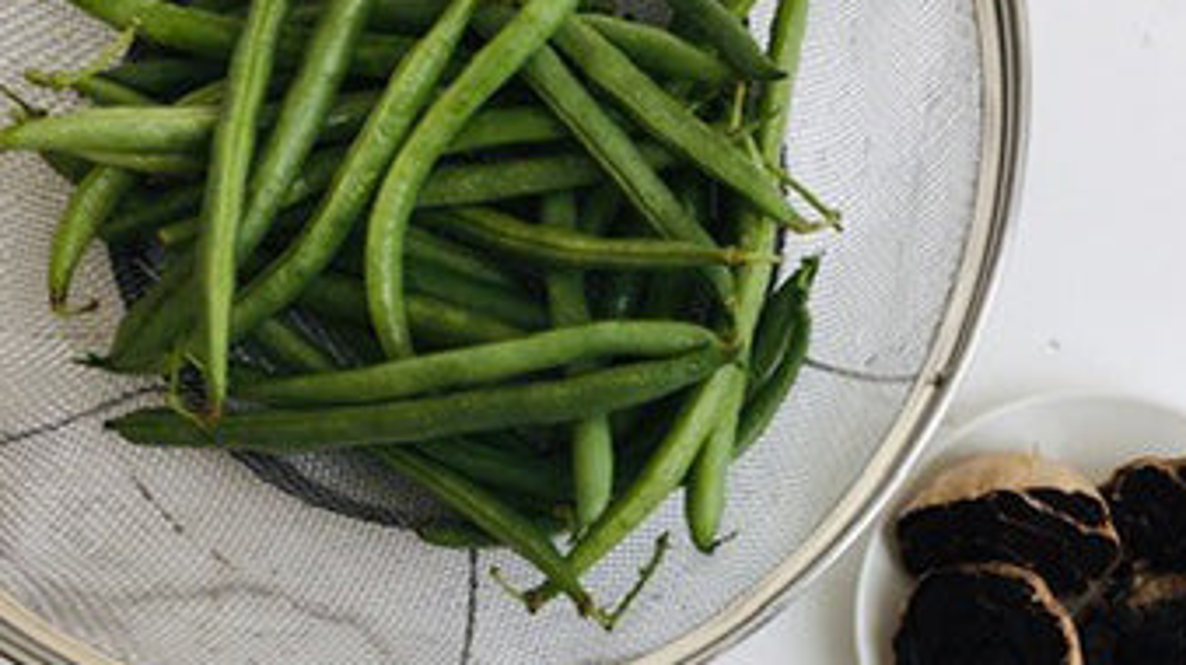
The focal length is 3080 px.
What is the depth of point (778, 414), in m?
0.647
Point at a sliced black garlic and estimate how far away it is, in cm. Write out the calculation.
Location: (1009, 519)
Opposite edges: (900, 512), (1114, 530)
Size in pixels = sqrt((1114 - 900)^2 + (530 - 512)^2) = 215 px
Actual size ≈ 4.6 cm
Depth = focal length * actual size / size in pixels = 3080 * 4.6 / 215 = 65.9 cm
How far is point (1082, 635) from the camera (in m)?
0.686
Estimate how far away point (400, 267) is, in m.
0.597
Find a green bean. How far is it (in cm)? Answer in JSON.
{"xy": [757, 239], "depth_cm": 60.8}
